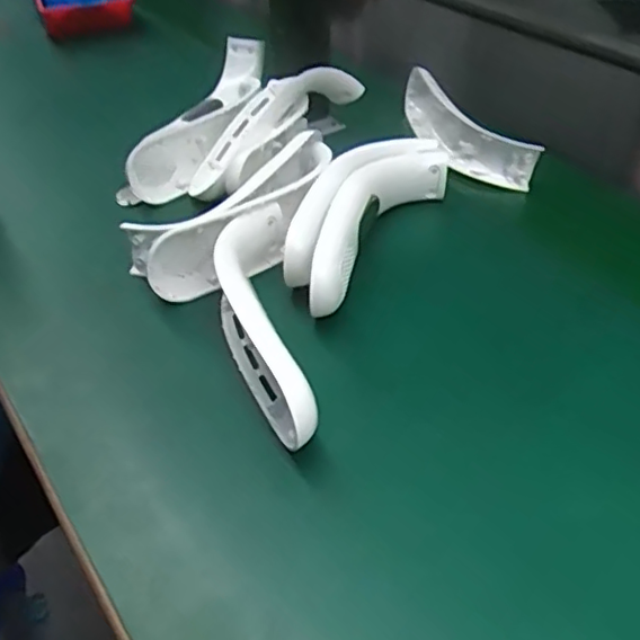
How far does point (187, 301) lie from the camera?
47.9 centimetres

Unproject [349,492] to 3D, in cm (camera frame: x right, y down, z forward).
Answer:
(1.5, 8.9, 35.2)

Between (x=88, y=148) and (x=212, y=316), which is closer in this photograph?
(x=212, y=316)

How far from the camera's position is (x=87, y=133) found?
3.064ft

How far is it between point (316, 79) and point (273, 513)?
406 mm

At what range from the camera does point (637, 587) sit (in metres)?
0.34

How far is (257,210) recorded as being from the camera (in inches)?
18.96

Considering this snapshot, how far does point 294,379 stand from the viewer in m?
0.36

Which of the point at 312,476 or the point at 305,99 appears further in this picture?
the point at 305,99

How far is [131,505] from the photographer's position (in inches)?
13.85

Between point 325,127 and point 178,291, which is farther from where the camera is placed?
point 325,127

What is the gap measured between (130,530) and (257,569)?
7.1 centimetres

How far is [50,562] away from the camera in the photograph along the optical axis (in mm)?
1139

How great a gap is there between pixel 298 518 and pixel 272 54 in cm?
51.5

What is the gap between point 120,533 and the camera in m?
0.34

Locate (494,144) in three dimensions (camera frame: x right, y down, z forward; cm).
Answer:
(15.6, -15.7, 61.5)

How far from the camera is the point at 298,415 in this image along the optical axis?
0.35 metres

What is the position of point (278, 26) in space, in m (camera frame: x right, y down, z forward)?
(-0.041, -0.292, 0.682)

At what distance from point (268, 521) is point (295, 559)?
2.5cm

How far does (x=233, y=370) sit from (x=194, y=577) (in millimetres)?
134

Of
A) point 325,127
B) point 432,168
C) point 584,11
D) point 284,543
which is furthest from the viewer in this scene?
point 584,11

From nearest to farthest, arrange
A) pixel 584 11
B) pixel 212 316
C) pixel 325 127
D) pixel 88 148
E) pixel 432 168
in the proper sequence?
pixel 212 316, pixel 432 168, pixel 325 127, pixel 88 148, pixel 584 11

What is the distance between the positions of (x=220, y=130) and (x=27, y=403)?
0.31 m
